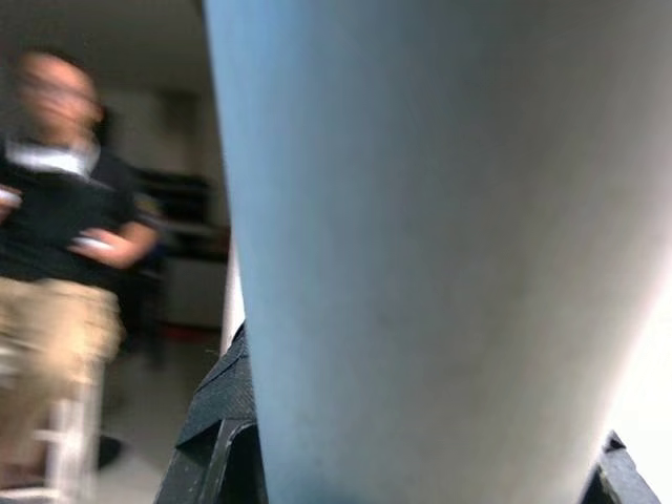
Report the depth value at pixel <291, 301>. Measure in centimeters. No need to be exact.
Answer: 5 cm
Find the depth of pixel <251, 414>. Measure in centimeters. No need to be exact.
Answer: 7 cm
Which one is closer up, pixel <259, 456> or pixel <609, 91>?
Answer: pixel <609, 91>
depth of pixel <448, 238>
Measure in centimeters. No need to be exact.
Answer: 4 cm
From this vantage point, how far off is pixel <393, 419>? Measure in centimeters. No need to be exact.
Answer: 5 cm
